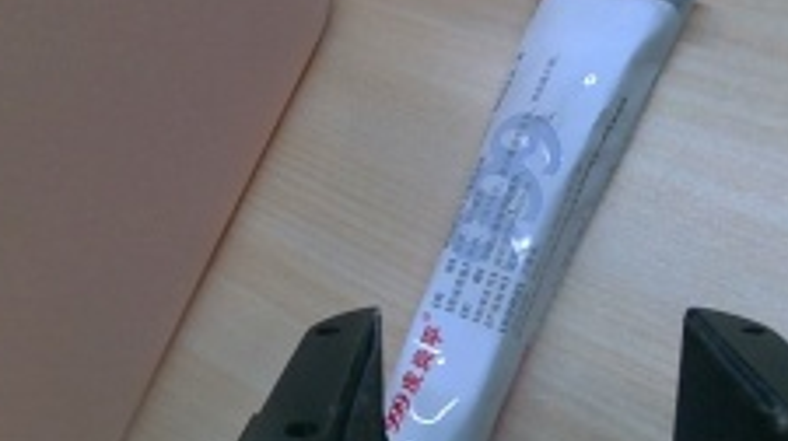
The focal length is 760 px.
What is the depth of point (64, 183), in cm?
13.2
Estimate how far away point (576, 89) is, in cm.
15.0
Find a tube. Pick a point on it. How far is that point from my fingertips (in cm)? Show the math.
Where the fingertips would meet: pixel (524, 365), depth ~ 11.2 cm
Tube: pixel (520, 208), depth ~ 14.9 cm
Ahead = object depth - fingertip depth = 14.9 - 11.2 = 3.7 cm
Right of the fingertips ~ 0.2 cm
Down from the fingertips ~ -2.9 cm
Straight-line distance = sqrt(ahead**2 + right**2 + down**2) = sqrt(3.7**2 + 0.2**2 + (-2.9)**2) = 4.7 cm
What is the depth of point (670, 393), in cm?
15.4
